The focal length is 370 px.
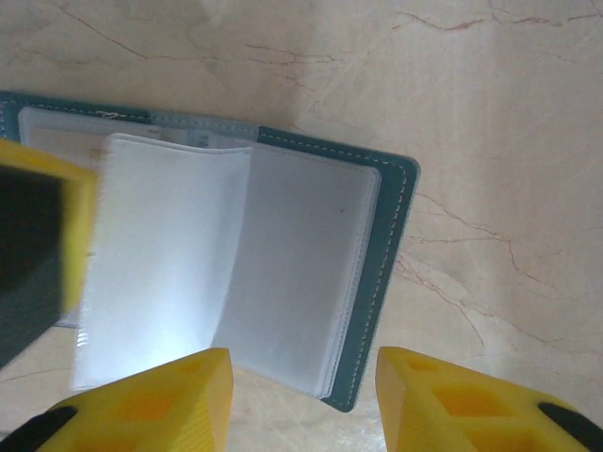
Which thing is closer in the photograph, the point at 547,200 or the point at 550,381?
the point at 547,200

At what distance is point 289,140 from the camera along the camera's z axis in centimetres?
13.7

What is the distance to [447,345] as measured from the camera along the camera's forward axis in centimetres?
18.1

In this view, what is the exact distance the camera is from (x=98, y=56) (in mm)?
131

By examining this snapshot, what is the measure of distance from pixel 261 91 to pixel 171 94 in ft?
0.11

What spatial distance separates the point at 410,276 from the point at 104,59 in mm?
150

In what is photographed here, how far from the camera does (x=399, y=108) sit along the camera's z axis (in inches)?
5.43

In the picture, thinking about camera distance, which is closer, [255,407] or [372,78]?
[372,78]

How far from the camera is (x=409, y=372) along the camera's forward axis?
0.07 m

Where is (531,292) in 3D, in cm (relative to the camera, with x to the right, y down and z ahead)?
(10.8, 3.0, 16.9)

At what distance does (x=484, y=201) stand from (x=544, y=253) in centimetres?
4.0

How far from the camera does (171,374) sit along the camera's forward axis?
7.5 centimetres

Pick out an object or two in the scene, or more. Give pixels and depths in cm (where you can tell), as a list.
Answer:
- holder (390, 245): 12.7 cm
- loose clear sleeve (165, 255)

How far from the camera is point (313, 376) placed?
14.7cm

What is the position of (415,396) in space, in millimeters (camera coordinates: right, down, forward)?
(21, 30, 65)

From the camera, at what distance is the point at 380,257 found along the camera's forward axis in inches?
5.09

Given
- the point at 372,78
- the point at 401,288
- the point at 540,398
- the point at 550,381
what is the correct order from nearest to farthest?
the point at 540,398
the point at 372,78
the point at 401,288
the point at 550,381

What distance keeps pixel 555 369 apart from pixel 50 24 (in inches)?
10.51
